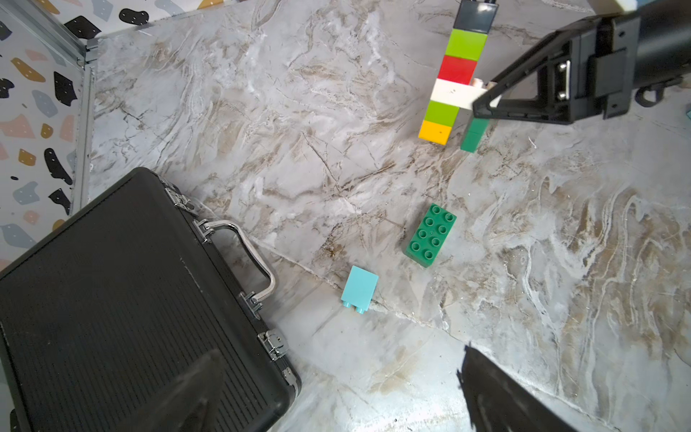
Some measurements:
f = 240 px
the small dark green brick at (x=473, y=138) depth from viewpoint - 27.3 cm.
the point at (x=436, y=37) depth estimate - 38.2 cm.
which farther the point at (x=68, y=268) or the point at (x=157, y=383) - The point at (x=68, y=268).
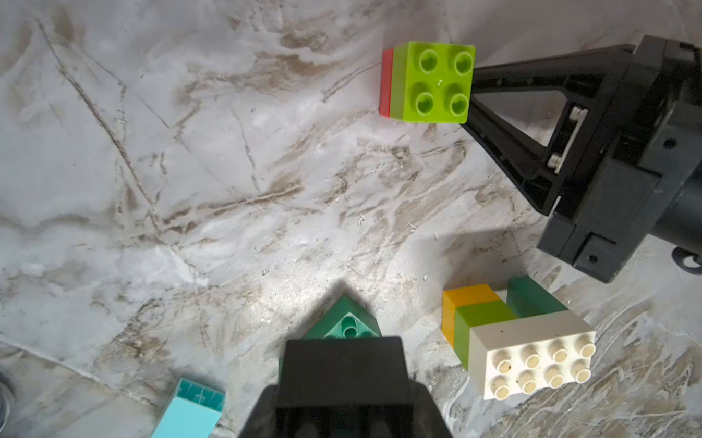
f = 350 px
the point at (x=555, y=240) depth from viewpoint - 14.2 cm.
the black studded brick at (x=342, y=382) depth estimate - 9.1 cm.
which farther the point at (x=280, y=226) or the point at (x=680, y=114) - The point at (x=280, y=226).
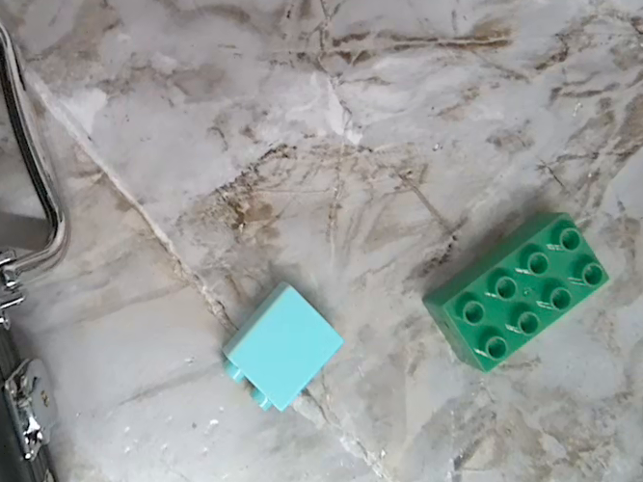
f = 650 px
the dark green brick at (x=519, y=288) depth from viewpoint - 29.7 cm.
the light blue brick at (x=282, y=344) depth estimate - 27.4 cm.
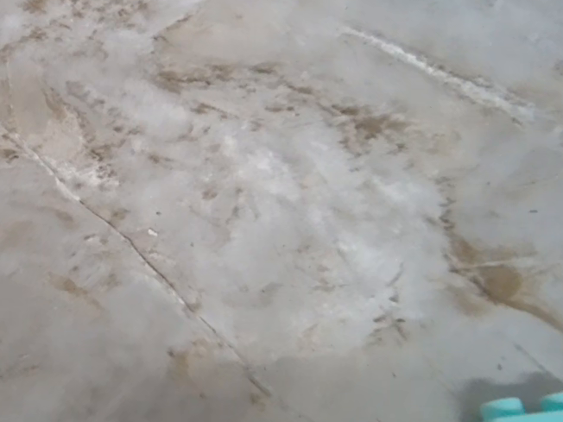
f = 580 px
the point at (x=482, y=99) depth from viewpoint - 23.2 cm.
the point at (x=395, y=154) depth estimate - 21.3 cm.
